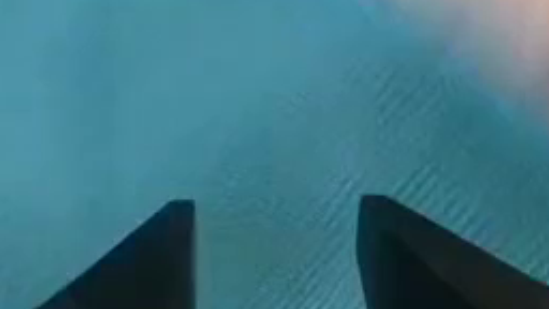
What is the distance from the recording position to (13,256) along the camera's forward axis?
0.404 ft

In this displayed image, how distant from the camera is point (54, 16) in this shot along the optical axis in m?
0.115

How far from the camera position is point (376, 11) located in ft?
0.395

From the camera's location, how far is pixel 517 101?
0.126 metres

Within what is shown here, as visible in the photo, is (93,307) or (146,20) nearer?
(93,307)

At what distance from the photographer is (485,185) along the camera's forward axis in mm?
128

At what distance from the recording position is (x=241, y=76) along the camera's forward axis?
0.120 meters

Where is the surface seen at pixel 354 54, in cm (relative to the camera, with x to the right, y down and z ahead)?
(1.4, -1.7, 12.1)

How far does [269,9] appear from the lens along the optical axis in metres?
0.119

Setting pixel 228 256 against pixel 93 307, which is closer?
pixel 93 307

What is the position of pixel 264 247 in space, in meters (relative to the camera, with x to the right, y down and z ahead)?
(-0.002, 0.017, 0.126)

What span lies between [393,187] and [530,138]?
26 millimetres

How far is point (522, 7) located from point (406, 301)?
61mm

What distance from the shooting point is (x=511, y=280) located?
7.9cm

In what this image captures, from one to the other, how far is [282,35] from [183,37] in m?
0.017

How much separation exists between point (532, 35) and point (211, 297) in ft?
0.240

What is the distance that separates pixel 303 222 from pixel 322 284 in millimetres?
12

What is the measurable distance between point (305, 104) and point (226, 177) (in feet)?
0.062

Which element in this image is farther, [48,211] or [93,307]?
[48,211]

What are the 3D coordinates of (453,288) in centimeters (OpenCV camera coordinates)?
(1.9, 1.4, 7.6)

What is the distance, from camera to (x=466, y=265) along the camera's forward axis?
8.3 centimetres
